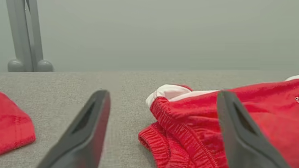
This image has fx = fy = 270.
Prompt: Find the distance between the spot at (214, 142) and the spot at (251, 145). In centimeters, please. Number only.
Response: 15

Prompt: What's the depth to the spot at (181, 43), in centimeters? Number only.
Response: 71

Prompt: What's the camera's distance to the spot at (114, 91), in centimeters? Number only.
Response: 36

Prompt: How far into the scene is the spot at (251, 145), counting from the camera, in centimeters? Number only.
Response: 7

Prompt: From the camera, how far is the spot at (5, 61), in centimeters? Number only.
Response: 67

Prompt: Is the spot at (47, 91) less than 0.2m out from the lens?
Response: No.

